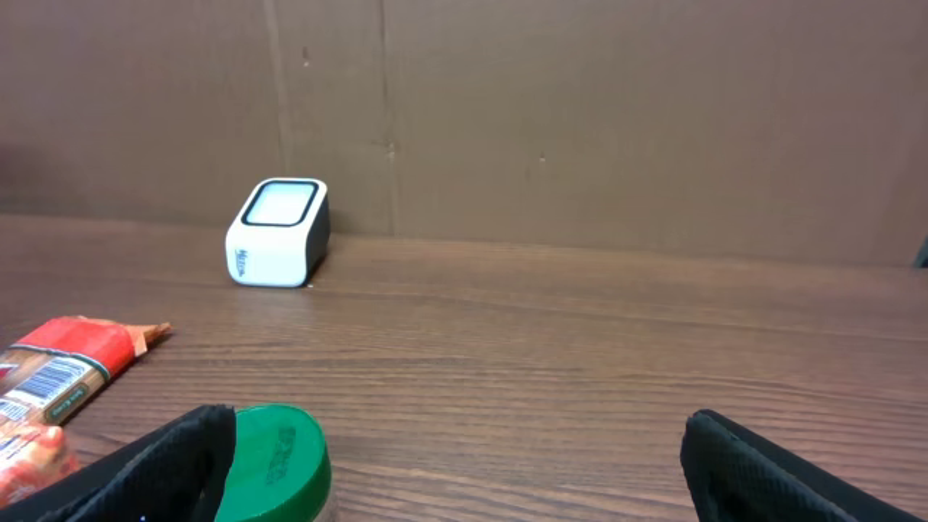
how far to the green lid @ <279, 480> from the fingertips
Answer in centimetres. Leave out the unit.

14.3

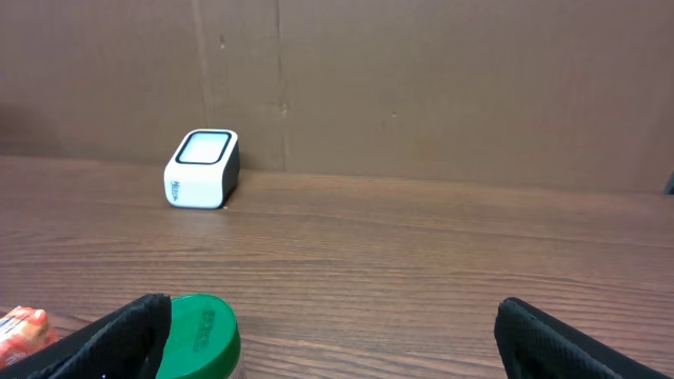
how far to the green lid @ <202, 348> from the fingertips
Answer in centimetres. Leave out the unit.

14.3

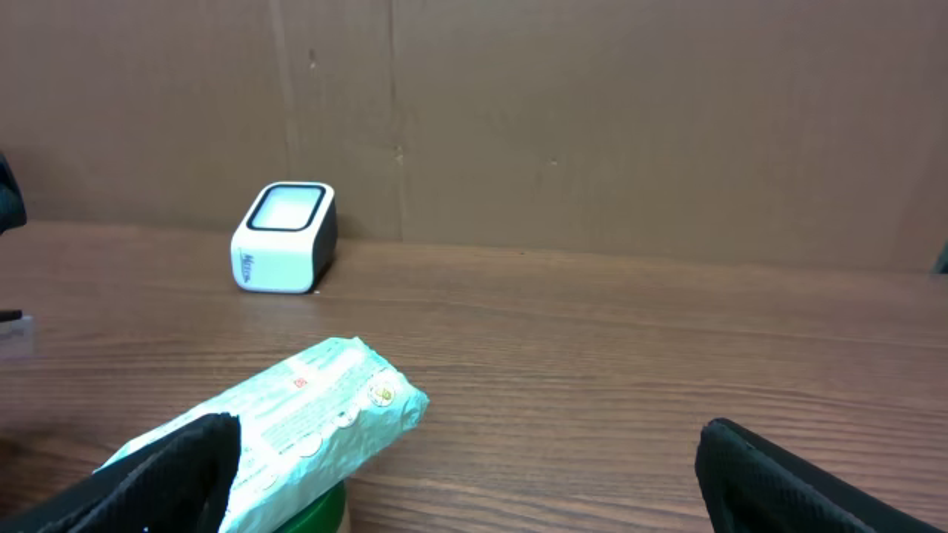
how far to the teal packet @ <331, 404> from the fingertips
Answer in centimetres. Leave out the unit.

12.8

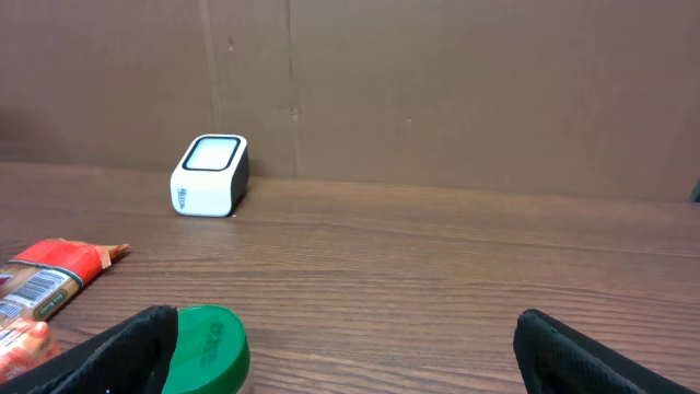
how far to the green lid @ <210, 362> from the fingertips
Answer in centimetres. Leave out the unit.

14.3

